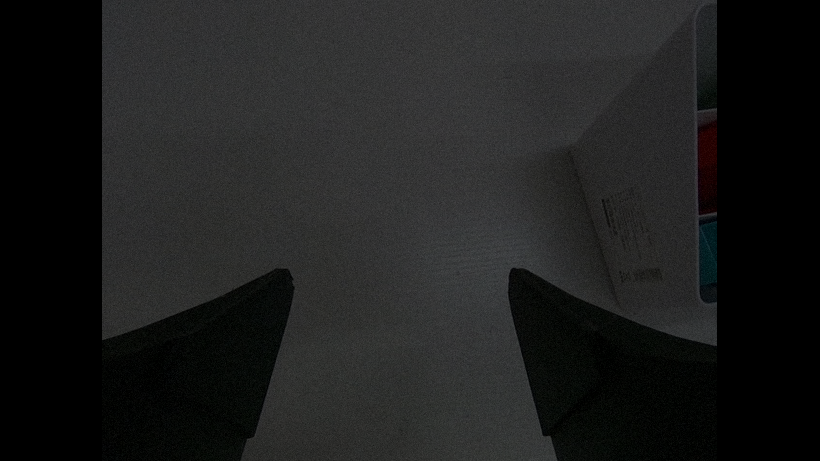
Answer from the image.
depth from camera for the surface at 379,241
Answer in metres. About 0.269 meters.
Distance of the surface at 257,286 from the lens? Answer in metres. About 0.123 meters from the camera.
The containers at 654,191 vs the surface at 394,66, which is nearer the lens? The containers at 654,191, I think.
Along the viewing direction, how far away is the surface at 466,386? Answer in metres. It's 0.247 meters away.
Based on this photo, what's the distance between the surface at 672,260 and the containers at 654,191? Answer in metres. Best guess: 0.042 meters.
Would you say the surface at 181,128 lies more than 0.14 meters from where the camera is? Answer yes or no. Yes.
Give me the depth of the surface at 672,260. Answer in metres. Depth: 0.219 meters.
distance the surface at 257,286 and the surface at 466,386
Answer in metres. It comes to 0.173 meters.
